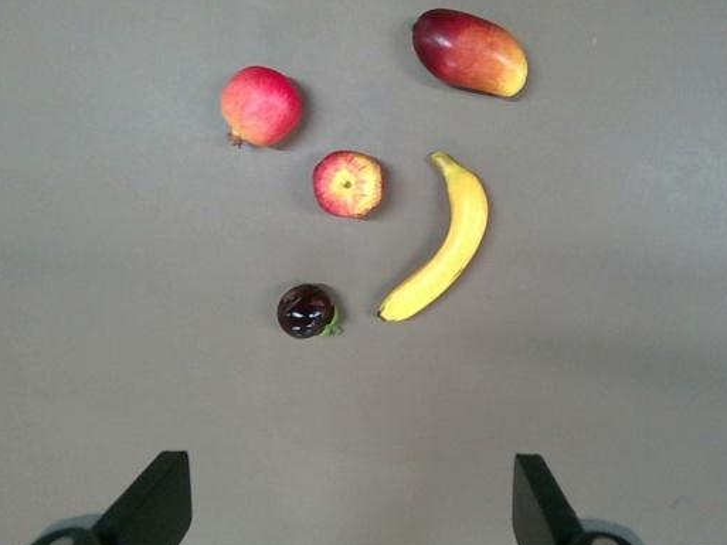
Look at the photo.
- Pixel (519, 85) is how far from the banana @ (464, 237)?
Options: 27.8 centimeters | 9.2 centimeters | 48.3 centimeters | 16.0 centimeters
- 16.0 centimeters
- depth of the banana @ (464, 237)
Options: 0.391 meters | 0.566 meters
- 0.566 meters
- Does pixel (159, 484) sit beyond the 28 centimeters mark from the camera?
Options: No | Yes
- No
